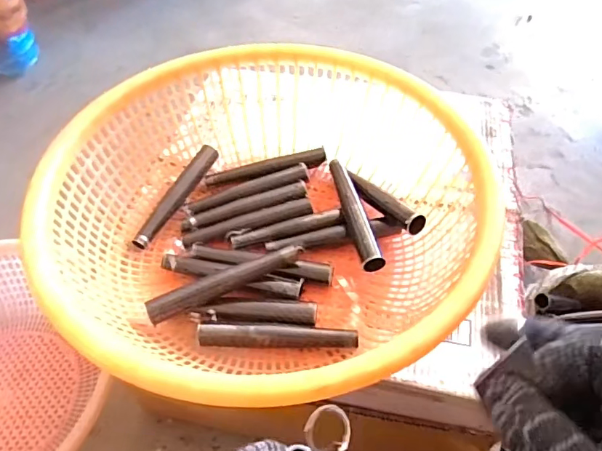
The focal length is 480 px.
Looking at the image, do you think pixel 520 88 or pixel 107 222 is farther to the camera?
pixel 520 88

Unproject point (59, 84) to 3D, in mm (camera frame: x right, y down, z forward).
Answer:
(-615, -359, 1218)

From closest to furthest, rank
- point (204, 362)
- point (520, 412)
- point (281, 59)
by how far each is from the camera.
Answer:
point (520, 412)
point (204, 362)
point (281, 59)

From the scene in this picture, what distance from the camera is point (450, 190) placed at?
476mm

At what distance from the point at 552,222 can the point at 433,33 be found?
2.013ft

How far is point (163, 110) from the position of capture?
54.3 centimetres

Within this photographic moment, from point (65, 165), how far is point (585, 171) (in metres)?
0.937

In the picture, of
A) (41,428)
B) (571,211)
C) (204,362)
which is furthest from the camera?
(571,211)

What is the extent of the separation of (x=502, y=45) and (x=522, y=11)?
180mm

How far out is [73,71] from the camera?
4.124ft

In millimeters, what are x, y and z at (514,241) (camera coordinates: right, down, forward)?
(234, 17, 523)

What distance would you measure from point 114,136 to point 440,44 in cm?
98.4

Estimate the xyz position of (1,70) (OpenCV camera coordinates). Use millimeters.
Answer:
(-738, -380, 1174)

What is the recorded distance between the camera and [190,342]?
1.497 ft

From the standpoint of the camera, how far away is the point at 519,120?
3.542 feet

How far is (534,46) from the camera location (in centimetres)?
123.9

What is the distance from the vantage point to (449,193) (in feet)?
1.564

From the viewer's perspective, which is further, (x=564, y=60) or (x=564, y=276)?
(x=564, y=60)

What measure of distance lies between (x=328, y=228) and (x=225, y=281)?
131mm

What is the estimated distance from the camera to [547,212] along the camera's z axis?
919 millimetres

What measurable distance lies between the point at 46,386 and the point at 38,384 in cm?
1.3

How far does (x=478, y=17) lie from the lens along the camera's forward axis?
4.176 feet
